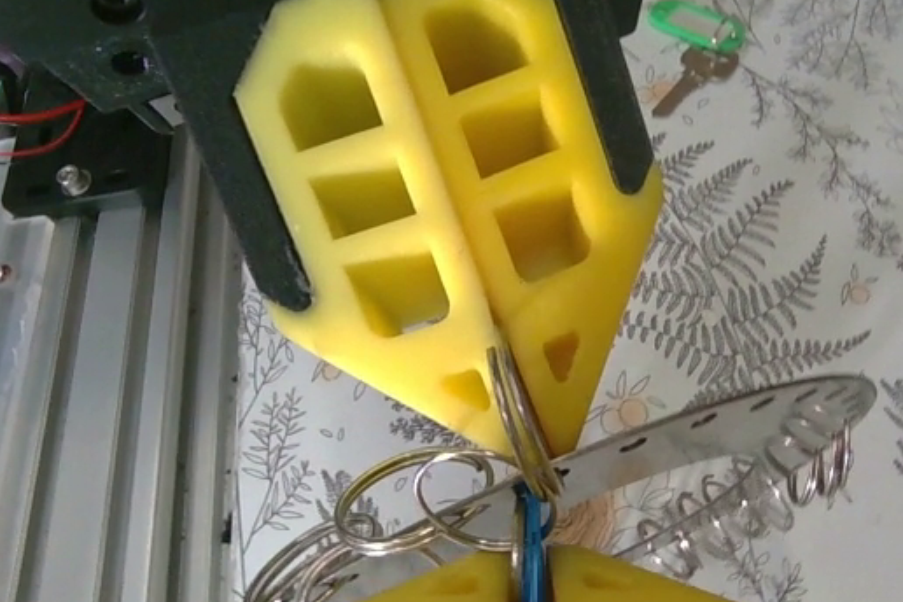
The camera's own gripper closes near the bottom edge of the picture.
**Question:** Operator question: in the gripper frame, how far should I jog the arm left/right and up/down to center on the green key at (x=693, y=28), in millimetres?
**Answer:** right: 84 millimetres, up: 60 millimetres

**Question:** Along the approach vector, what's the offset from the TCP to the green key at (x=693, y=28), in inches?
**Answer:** approximately 11.3 inches

